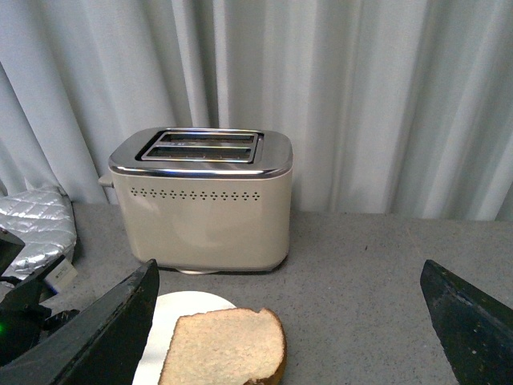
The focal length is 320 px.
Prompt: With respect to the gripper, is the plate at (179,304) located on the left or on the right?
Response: Left.

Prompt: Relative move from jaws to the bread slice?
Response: Left by 3.8 centimetres / down by 25.6 centimetres / forward by 14.9 centimetres.

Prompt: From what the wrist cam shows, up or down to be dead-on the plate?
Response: Down.

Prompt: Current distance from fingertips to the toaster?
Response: 32.0 centimetres.

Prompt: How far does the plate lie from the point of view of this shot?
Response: 43.3 centimetres.

